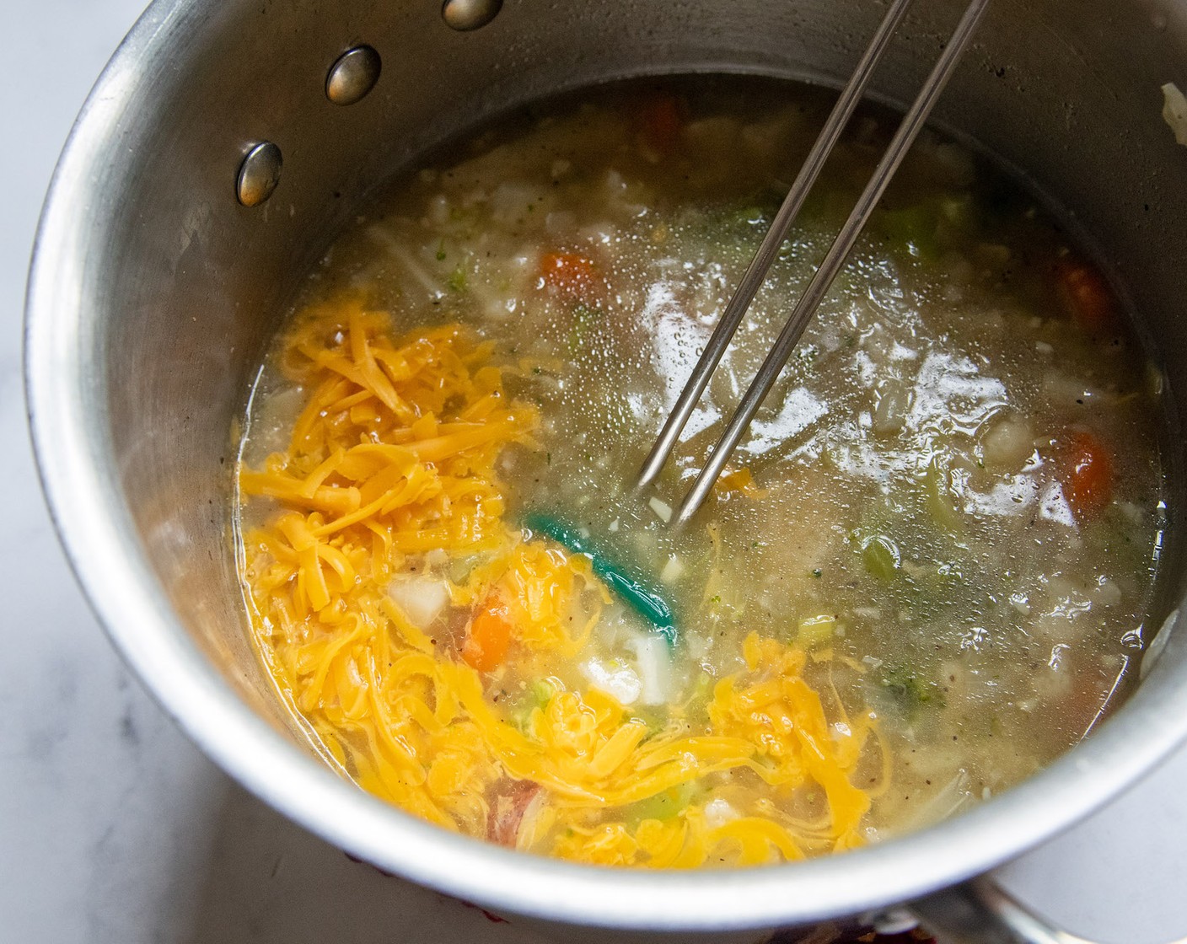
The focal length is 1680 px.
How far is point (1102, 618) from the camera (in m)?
0.333
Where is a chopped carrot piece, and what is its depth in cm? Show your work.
Pixel: (1087, 474)
Opposite edges: (1082, 430), (1088, 517)
Size in the image = √((1088 - 1082)² + (517 - 430)²) = 87 px
True size ≈ 1.8 cm
Distance = focal length × true size / size in the image = 1680 × 1.8 / 87 = 34.8 cm
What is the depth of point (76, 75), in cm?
37.4
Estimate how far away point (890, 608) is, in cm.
33.1
